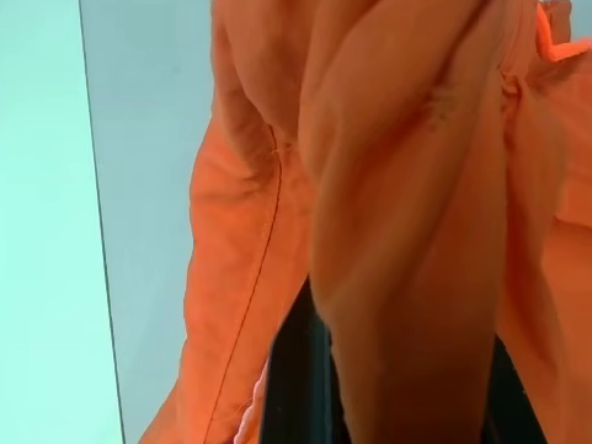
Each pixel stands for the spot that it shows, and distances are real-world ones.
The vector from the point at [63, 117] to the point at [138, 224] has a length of 12 centimetres.
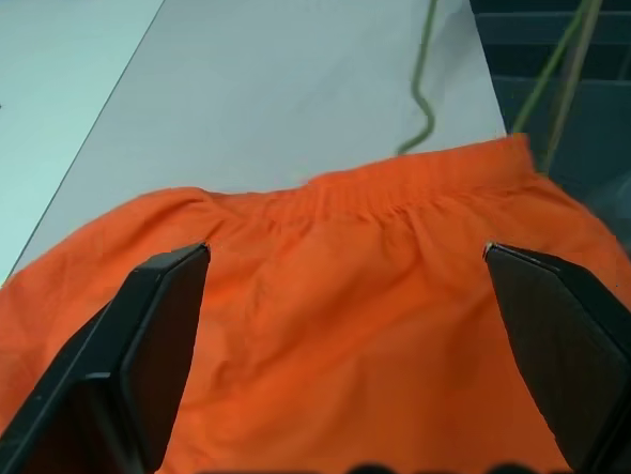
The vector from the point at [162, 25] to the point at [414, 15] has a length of 32 centimetres.
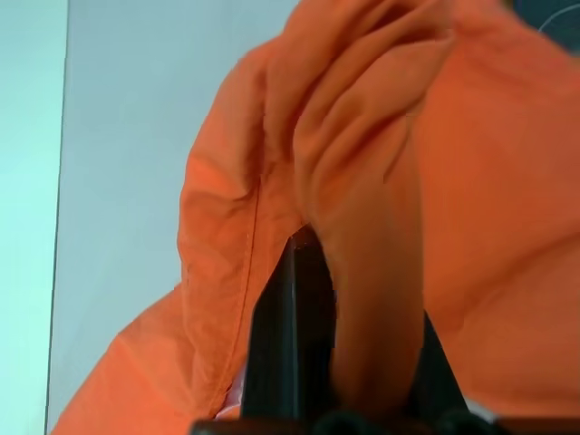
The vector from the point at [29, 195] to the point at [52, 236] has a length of 6 centimetres.
